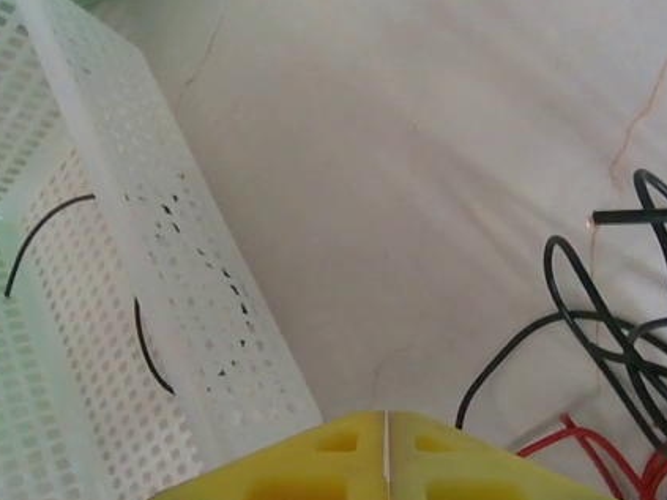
Can you tell me which is farther away, pixel 596,87 or pixel 249,281? Answer: pixel 249,281
Can you tell me which is farther away, pixel 328,166 or pixel 85,354? Answer: pixel 85,354
Can you tell me which is farther away, pixel 144,492 or pixel 369,366? Answer: pixel 144,492
Depth of pixel 183,30 from the viewer? (in inches) Just the number. Answer: 15.1
